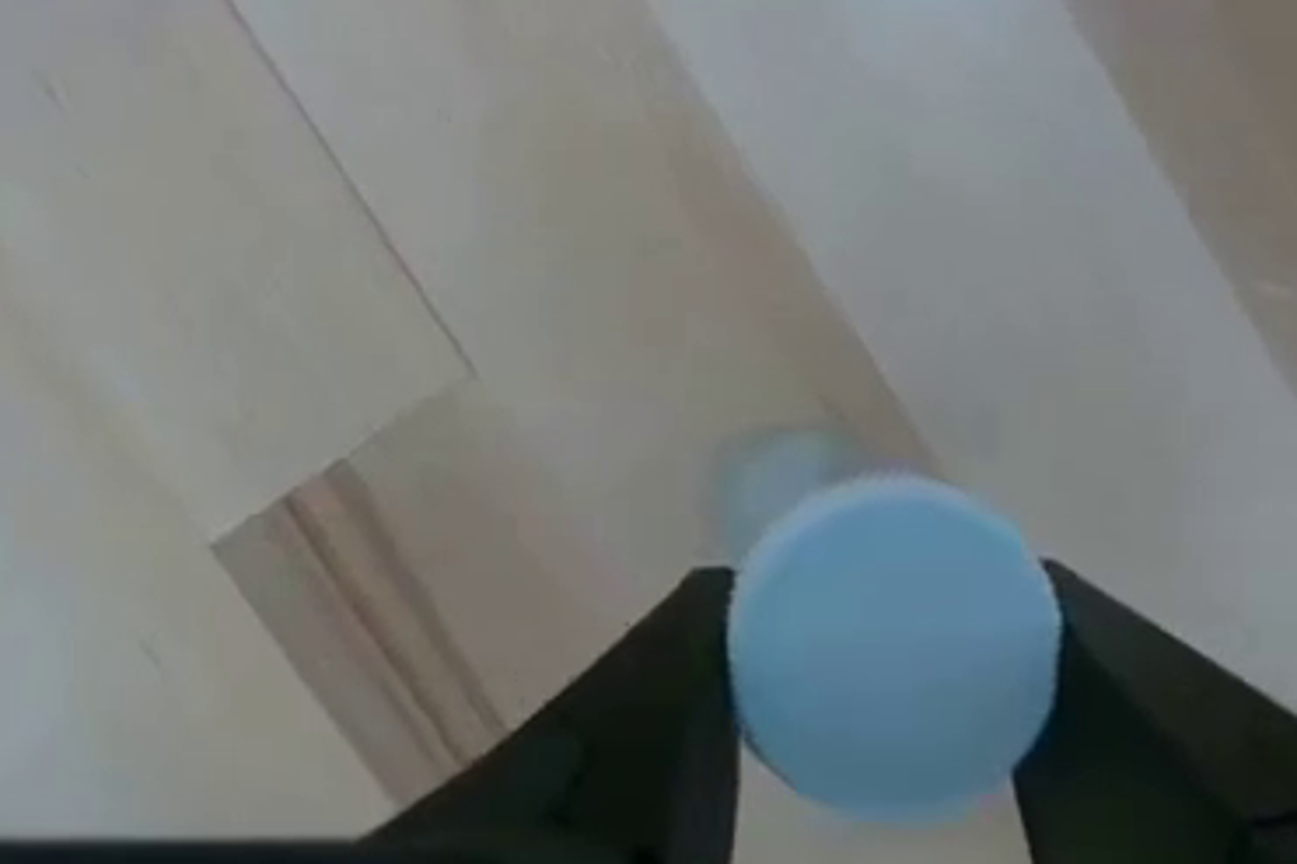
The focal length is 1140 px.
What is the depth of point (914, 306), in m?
0.144
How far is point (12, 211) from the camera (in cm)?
14.5
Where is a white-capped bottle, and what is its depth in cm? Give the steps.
Location: (889, 645)
Opposite edges: (891, 470), (891, 820)
Span in pixels = 820 - 470 = 350 px
Actual span ~ 2.7 cm
Depth = focal length * actual span / span in pixels = 1140 * 2.7 / 350 = 8.8 cm
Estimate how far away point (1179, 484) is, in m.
0.147
